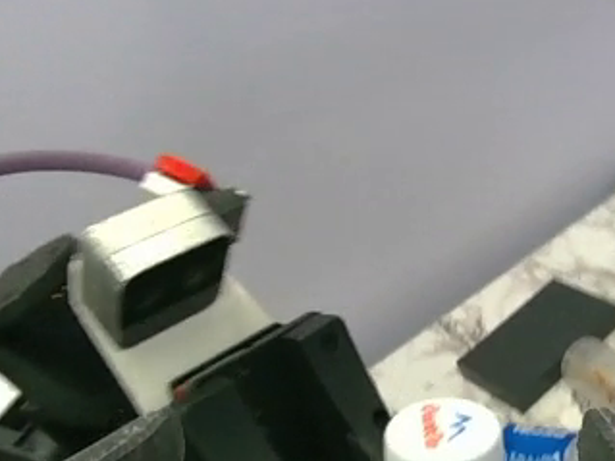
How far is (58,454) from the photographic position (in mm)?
365

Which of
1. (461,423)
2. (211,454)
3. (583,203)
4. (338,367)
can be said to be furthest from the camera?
(583,203)

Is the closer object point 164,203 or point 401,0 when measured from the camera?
point 164,203

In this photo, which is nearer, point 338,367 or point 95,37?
point 338,367

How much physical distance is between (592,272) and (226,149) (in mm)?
442

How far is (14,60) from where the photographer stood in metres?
0.71

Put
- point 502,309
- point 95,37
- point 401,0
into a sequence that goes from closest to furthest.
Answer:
point 95,37, point 401,0, point 502,309

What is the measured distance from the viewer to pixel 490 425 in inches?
7.52

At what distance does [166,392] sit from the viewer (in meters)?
0.26

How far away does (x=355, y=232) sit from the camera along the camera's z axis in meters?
0.89

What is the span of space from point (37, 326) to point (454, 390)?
0.59 metres

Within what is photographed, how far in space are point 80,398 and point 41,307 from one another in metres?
0.04

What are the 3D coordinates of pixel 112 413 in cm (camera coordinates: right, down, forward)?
(-7.9, 7.5, 31.3)

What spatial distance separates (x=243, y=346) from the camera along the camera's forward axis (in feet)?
0.89

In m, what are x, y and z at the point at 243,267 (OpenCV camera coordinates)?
(-0.068, 0.042, 0.851)

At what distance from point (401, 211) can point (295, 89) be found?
0.645 feet

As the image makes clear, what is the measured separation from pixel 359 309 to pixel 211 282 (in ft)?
2.22

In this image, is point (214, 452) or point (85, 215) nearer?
point (214, 452)

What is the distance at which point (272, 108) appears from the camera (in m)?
0.81

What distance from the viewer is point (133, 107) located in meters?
0.76

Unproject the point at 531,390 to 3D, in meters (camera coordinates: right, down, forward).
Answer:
(0.226, 0.161, 0.734)

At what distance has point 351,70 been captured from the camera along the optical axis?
832 millimetres

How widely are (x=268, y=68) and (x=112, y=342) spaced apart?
57.1cm
